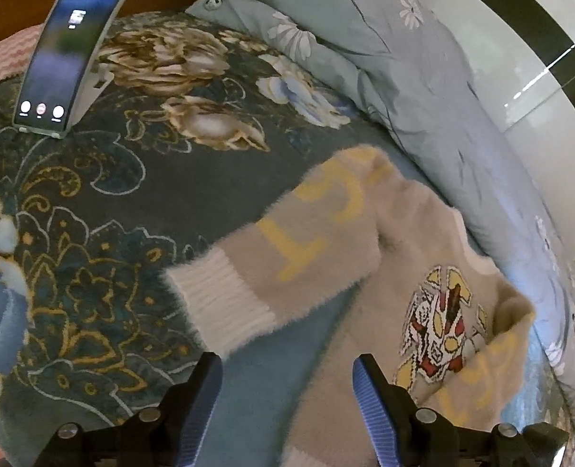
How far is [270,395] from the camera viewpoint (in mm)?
192

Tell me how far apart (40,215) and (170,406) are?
0.21 meters

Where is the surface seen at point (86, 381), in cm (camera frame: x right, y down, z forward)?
(-13.2, 9.1, 13.9)

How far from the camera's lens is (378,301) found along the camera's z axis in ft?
0.89

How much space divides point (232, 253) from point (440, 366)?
0.25m

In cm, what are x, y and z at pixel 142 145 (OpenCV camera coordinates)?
(-14.1, -9.2, 25.7)

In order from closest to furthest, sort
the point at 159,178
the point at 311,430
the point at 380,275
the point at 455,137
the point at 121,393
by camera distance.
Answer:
1. the point at 121,393
2. the point at 311,430
3. the point at 159,178
4. the point at 380,275
5. the point at 455,137

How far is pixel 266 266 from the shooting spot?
227 millimetres

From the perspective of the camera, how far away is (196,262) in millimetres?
216

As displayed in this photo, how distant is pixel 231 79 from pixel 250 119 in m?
0.09

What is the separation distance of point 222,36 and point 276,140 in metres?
0.28

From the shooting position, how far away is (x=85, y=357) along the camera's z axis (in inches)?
5.79

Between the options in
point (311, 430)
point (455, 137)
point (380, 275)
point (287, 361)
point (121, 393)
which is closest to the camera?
point (121, 393)

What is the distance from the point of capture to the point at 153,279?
19.8cm

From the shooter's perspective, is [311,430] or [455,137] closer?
[311,430]

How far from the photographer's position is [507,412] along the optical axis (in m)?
0.30

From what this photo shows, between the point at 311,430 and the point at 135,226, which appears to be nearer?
the point at 311,430

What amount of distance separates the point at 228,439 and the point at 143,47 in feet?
1.61

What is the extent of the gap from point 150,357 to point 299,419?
0.12 metres

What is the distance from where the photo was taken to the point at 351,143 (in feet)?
1.37

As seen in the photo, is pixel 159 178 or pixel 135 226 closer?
pixel 135 226

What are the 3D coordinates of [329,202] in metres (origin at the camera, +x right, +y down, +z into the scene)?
(0.036, -0.027, 0.251)

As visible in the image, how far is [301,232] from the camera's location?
0.24 meters
